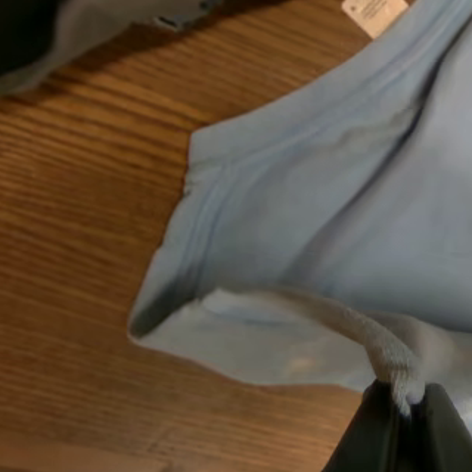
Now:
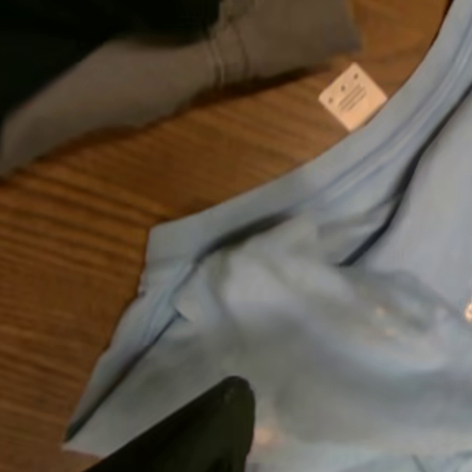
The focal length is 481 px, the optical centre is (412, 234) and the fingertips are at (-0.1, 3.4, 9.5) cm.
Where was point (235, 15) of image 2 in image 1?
out of view
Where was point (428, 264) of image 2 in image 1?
[452, 168]
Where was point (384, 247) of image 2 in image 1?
[411, 150]
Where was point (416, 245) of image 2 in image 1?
[441, 149]
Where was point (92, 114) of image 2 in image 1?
[135, 2]
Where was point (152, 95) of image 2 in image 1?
out of view
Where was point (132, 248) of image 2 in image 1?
[174, 151]
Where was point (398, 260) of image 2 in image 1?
[425, 163]
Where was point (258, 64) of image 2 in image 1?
out of view
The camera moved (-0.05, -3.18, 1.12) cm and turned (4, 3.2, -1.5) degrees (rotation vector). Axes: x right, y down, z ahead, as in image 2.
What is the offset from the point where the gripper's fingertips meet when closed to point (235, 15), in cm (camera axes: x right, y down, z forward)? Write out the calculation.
Match in image 1: out of view, so can't triangulate
Depth by eye ~ 15.3 cm
Right of the camera = (x - centre x) * depth / focal length = (235 - 412) * 15.3 / 481 = -5.6 cm
Down from the camera = (y - centre y) * depth / focal length = (15 - 234) * 15.3 / 481 = -7.0 cm
Offset = (right, down, depth) - fingertips = (-5.6, -7.0, 15.3) - (-0.1, 3.4, 9.5) = (-5.5, -10.4, 5.8) cm
Would the fingertips close on that exact spot? no
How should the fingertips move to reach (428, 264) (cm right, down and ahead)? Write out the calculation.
Match in image 1: (452, 168)
Lens distortion: small
With the camera's turn undone = (452, 168) rotated by (-4, -3.2, 1.5) degrees = (426, 203)
Parallax in y = 203 - 264 = -61 px
Pixels from centre = 203 - 234 = -31 px
Depth = (focal length * move down - pixels from centre * move ahead) / parallax = (481 * (-3.18) - (-31) * 1.12) / (-61) = (-1529.58 - (-34.72)) / (-61) = -1494.86 / (-61) = 24.5 cm
Right of the camera = (x - centre x) * depth / focal length = (428 - 412) * 24.5 / 481 = 0.8 cm
Down from the camera = (y - centre y) * depth / focal length = (264 - 234) * 24.5 / 481 = 1.5 cm
Offset = (right, down, depth) - fingertips = (0.8, 1.5, 24.5) - (-0.1, 3.4, 9.5) = (0.9, -1.9, 15.0) cm
Would the fingertips close on that exact spot? no
